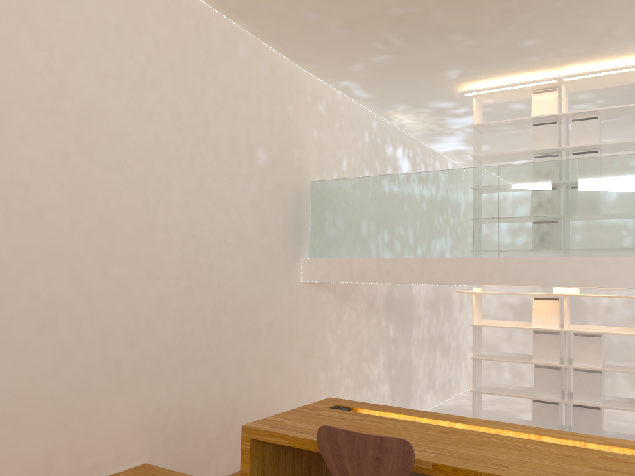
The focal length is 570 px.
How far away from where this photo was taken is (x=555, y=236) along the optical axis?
4415mm

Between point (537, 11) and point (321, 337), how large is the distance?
3.49 meters

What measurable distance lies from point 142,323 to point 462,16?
131 inches

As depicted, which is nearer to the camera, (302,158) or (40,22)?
(40,22)

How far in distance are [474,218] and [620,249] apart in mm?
1107

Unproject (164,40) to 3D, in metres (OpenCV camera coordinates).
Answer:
(-1.08, -1.39, 4.02)

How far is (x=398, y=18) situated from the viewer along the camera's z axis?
455cm

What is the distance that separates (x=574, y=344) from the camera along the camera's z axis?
5.35 m

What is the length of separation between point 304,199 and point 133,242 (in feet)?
7.02

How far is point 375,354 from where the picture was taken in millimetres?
6831

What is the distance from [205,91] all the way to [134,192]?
1.08m

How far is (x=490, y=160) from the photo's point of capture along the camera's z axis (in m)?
6.03

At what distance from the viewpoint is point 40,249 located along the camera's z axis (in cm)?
319

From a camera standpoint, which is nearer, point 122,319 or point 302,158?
point 122,319

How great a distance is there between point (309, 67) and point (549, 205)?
258 centimetres

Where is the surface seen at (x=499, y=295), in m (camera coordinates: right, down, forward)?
(3.11, 0.98, 9.71)

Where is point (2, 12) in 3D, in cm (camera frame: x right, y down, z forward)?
(-167, -120, 304)

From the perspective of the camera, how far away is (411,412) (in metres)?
2.78

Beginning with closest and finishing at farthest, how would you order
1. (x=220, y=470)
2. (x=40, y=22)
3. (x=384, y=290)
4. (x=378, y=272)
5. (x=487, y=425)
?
(x=487, y=425)
(x=40, y=22)
(x=220, y=470)
(x=378, y=272)
(x=384, y=290)

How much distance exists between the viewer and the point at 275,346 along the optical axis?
5085mm

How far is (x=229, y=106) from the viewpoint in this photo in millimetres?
4610

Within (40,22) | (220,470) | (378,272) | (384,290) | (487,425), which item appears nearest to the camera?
(487,425)

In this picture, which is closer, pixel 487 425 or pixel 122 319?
pixel 487 425
